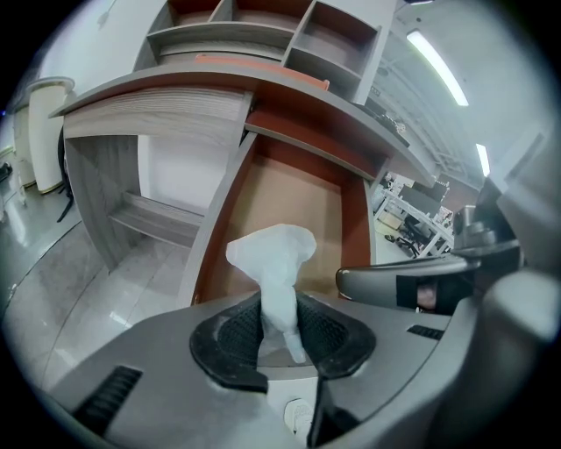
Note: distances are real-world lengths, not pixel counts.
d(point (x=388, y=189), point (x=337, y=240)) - 116 inches
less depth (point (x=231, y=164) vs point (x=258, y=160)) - point (x=231, y=164)
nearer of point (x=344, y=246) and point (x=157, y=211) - point (x=344, y=246)
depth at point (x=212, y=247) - 5 inches
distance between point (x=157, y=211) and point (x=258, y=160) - 24 inches
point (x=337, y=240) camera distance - 8 inches
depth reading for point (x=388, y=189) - 85 inches
